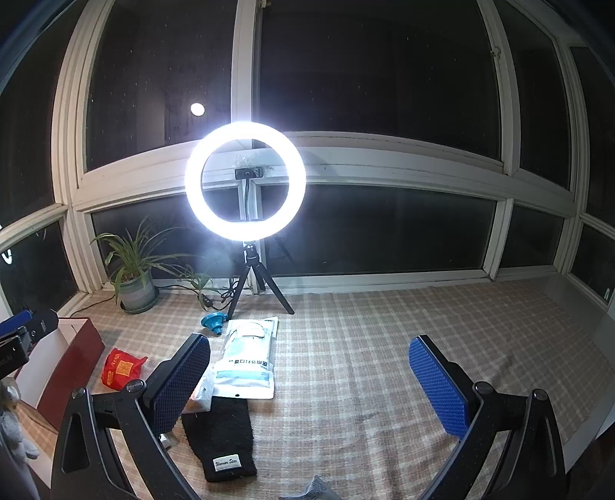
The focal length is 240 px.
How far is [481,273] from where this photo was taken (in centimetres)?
75.5

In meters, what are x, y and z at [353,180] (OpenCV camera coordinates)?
(0.116, -0.223, 0.579)

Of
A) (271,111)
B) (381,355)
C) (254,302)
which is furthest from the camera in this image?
(254,302)

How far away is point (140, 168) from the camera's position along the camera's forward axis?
20.11 inches

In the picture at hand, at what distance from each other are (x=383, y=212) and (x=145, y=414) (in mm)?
708

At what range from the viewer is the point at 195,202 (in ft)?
1.49

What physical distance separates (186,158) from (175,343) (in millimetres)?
468

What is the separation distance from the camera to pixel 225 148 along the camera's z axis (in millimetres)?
519

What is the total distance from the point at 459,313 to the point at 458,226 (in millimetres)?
310

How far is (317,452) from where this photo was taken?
0.920ft

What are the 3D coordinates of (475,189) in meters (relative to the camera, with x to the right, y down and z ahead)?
(0.524, -0.241, 0.579)

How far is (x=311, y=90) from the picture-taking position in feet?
1.66

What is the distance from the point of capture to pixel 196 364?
92 millimetres

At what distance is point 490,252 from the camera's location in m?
0.73

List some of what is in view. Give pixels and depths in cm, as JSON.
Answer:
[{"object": "mask bag", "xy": [250, 358], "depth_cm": 43.8}, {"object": "red pouch", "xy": [122, 367], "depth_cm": 34.2}]

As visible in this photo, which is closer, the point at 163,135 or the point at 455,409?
the point at 455,409

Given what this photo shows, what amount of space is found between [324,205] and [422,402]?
1.792 ft
